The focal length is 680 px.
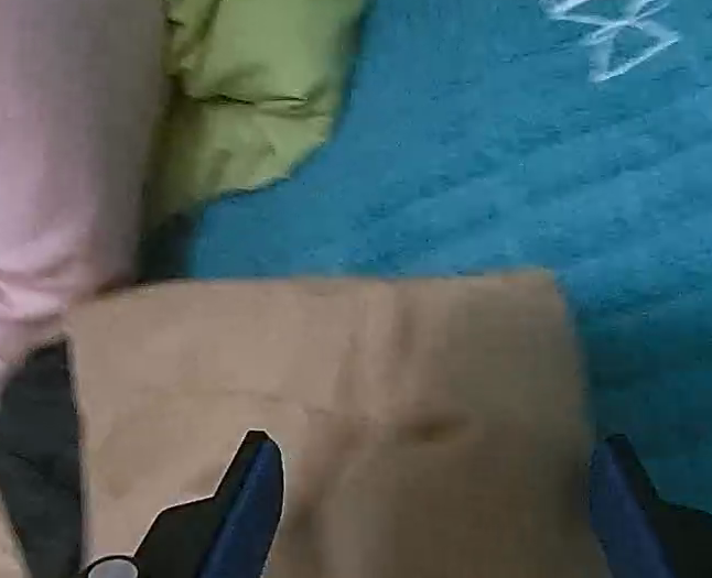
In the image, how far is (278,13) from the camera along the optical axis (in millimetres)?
249

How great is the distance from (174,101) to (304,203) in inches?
3.34

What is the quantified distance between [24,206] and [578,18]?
7.44 inches

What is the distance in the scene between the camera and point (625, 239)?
14.5 centimetres

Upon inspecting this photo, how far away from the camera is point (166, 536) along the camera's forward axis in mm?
91

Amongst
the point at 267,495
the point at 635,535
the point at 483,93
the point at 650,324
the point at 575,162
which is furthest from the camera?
the point at 483,93

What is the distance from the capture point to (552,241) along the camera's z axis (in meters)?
0.159

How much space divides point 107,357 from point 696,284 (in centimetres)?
18.0

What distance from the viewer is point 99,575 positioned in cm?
7.8

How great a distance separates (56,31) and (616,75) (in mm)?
181

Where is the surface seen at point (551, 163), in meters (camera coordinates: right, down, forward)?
(0.050, -0.032, 0.167)

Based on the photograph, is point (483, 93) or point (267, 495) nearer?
point (267, 495)

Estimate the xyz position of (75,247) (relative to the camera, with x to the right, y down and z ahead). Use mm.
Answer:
(-100, -14, 227)

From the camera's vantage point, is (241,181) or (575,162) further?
(241,181)

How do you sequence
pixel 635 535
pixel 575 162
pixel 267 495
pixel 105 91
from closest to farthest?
pixel 635 535
pixel 267 495
pixel 575 162
pixel 105 91

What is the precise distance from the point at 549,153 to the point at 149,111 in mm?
156

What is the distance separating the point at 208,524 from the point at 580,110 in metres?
0.136

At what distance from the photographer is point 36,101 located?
206mm

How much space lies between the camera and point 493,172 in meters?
0.180

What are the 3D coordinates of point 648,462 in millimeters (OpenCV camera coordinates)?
(58, 35, 124)

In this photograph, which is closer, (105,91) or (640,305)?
(640,305)

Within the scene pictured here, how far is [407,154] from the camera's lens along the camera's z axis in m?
0.208

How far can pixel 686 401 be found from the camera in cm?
12.2
